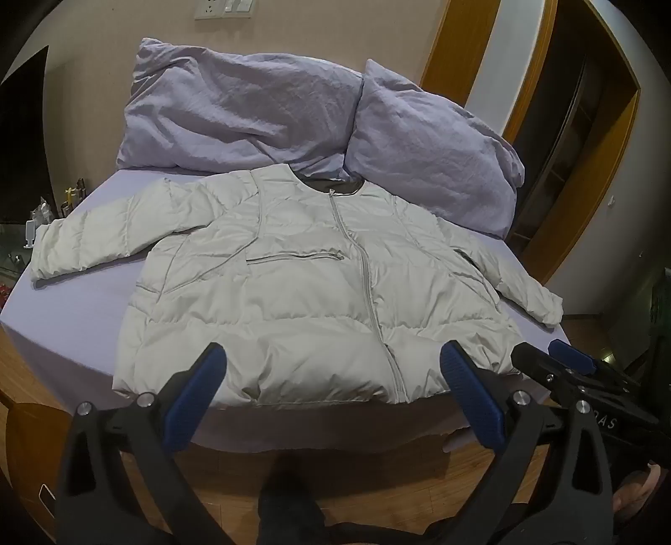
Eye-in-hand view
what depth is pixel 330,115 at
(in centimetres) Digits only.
54.3
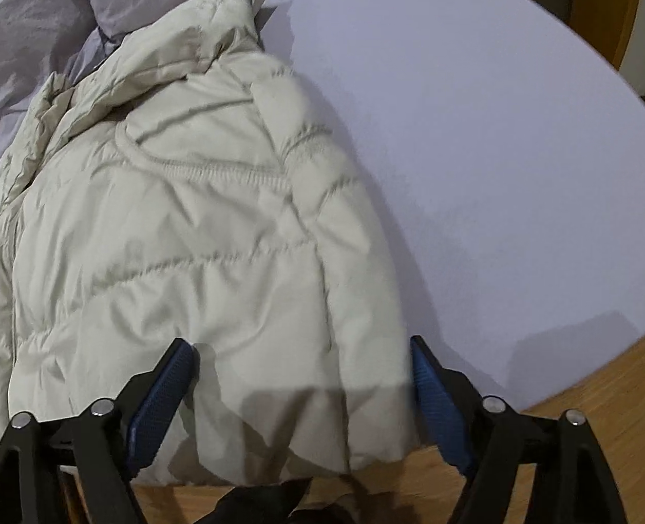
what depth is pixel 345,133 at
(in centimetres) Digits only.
17.7
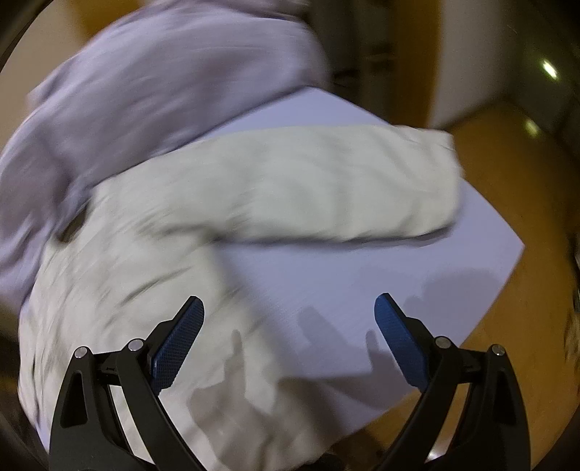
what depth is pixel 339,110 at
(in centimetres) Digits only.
31.1
